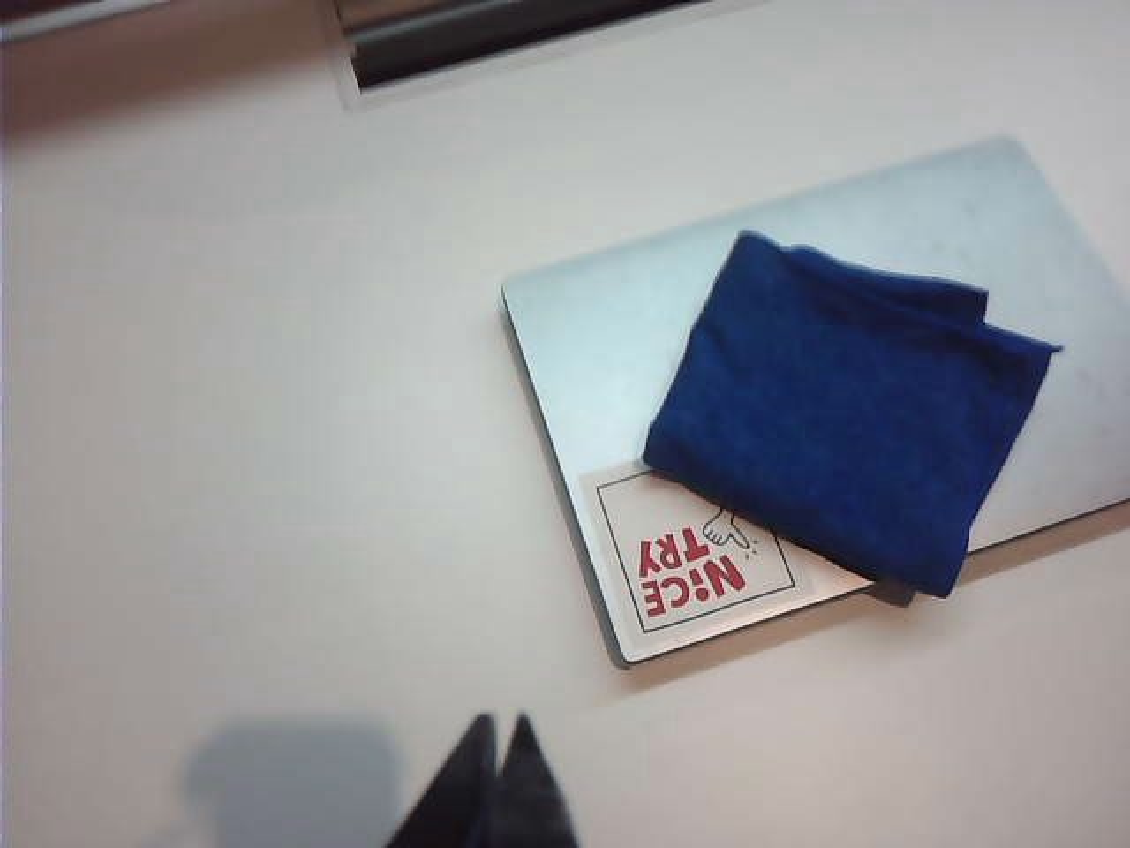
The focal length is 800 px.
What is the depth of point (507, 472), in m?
0.433
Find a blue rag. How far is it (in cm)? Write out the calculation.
Location: (850, 405)
Opposite edges: (692, 330), (1000, 467)
Span in the image = √((1000 − 692)² + (467 − 330)²) = 337 px
True span ≈ 16.2 cm
Distance = focal length × true span ÷ span in the image = 800 × 16.2 ÷ 337 = 38.5 cm
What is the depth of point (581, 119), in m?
0.533
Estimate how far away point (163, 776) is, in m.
0.378
